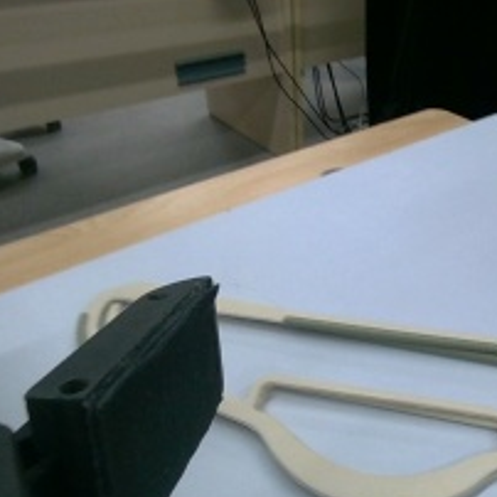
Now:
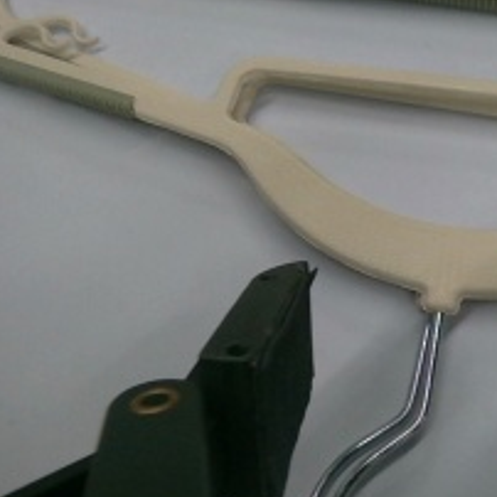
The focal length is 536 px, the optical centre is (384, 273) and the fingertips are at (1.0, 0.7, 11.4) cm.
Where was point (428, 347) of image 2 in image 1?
out of view
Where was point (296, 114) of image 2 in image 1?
[288, 406]
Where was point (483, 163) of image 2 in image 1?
[389, 436]
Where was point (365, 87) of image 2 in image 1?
[327, 391]
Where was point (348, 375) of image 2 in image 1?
out of view
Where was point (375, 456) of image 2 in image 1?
out of view
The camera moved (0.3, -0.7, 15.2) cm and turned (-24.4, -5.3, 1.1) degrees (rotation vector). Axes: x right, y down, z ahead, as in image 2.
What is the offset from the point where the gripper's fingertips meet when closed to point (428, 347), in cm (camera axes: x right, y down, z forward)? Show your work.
Match in image 1: out of view, so can't triangulate
Depth by eye: about 13.5 cm
Right of the camera = (x - centre x) * depth / focal length = (428 - 384) * 13.5 / 536 = 1.1 cm
Down from the camera = (y - centre y) * depth / focal length = (347 - 273) * 13.5 / 536 = 1.9 cm
Offset = (right, down, depth) - fingertips = (1.1, 1.9, 13.5) - (1.0, 0.7, 11.4) = (0.1, 1.2, 2.1) cm
Would closing now pinch that exact spot? no
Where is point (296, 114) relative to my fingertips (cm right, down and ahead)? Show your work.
Match in image 1: (288, 406)
Lens distortion: small
Without the rotation = (288, 406) rotated by (24.4, 5.3, -1.1) degrees = (340, 175)
Disparity in y = 175 - 114 = 61 px
Pixels from centre = 175 - 273 = -98 px
Depth = (focal length * move down - pixels from centre * move ahead) / disparity = (536 * (-0.7) - (-98) * 15.2) / 61 = (-375.2 - (-1489.6)) / 61 = 1114.4 / 61 = 18.3 cm
Right of the camera = (x - centre x) * depth / focal length = (296 - 384) * 18.3 / 536 = -3.0 cm
Down from the camera = (y - centre y) * depth / focal length = (114 - 273) * 18.3 / 536 = -5.4 cm
Offset = (right, down, depth) - fingertips = (-3.0, -5.4, 18.3) - (1.0, 0.7, 11.4) = (-4.0, -6.1, 6.9) cm
Would closing now pinch that exact spot? no
